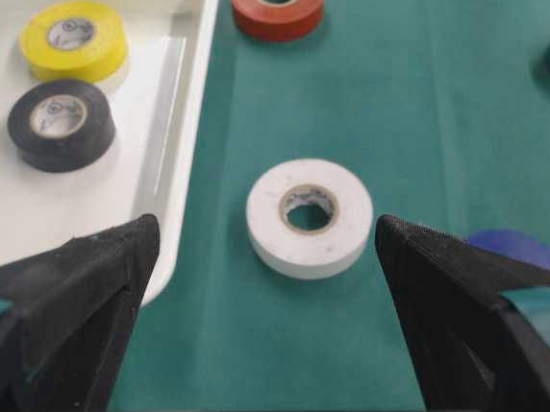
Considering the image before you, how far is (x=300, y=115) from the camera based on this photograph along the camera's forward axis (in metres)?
0.44

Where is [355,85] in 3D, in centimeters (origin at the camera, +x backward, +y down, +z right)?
(-45.1, -8.8, 5.9)

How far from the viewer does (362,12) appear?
49.3 centimetres

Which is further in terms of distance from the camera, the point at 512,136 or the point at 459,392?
the point at 512,136

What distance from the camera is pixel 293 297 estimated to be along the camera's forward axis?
0.36 metres

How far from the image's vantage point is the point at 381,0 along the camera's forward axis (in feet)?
1.64

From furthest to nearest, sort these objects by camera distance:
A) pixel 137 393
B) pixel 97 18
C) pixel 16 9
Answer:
pixel 16 9 > pixel 97 18 > pixel 137 393

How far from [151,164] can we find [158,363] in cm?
13.7

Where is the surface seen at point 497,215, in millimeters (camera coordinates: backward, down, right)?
(-392, 6, 141)

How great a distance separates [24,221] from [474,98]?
12.65 inches

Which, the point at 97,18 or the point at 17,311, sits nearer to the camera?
the point at 17,311

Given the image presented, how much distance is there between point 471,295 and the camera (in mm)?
107

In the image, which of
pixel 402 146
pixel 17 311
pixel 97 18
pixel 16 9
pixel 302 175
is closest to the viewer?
pixel 17 311

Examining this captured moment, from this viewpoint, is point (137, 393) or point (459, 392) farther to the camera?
point (137, 393)

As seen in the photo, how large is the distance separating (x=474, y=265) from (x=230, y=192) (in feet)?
0.96

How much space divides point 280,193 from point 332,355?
10.3 cm

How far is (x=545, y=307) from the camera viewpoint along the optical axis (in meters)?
0.10

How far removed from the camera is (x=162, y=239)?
33.5cm

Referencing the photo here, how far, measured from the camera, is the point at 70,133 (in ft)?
1.31

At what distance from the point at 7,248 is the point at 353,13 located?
1.030ft

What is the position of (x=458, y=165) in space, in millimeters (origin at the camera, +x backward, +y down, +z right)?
(-413, -27, 123)

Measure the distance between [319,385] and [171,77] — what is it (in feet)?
0.82

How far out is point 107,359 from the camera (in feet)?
0.43
